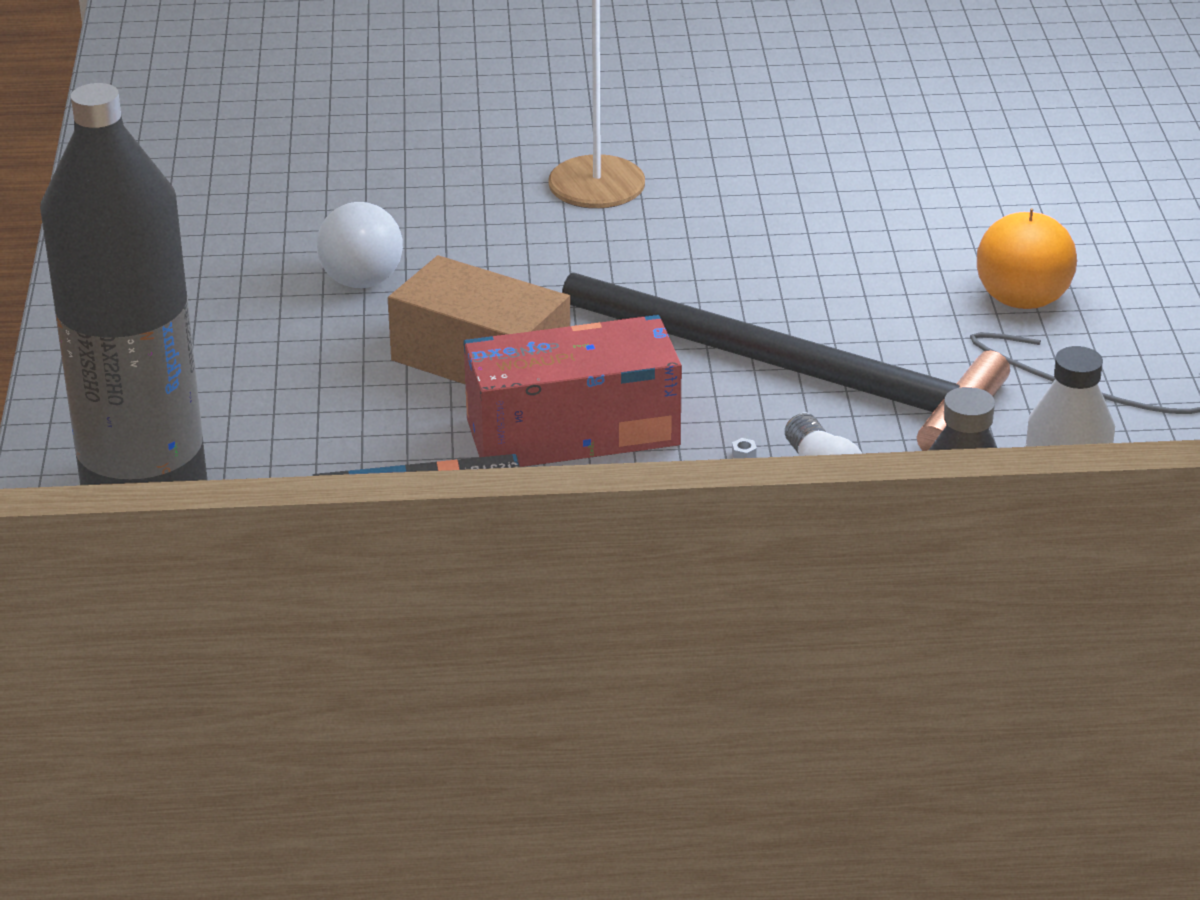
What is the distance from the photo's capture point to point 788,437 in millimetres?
1916

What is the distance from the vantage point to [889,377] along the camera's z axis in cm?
197.5

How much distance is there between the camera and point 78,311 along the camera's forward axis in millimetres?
1775

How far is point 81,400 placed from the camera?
5.978 feet

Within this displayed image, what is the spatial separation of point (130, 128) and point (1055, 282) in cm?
81.2

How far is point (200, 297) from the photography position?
6.926 feet

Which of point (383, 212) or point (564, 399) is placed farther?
point (383, 212)

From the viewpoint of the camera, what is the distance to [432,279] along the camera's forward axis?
2022 millimetres

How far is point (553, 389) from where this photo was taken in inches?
74.49

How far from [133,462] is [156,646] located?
0.68 m

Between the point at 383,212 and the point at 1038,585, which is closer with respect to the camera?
the point at 1038,585

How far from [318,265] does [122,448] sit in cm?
36.1

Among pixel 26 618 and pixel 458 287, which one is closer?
pixel 26 618

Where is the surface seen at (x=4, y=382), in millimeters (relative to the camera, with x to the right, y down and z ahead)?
(-682, -77, 3107)

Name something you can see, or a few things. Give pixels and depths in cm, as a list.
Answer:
- hammer (791, 350): 200.6 cm

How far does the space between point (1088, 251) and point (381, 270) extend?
0.56 m

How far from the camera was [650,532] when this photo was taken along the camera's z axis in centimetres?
115.7

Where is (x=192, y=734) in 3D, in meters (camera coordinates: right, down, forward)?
(-0.181, 0.126, 1.206)
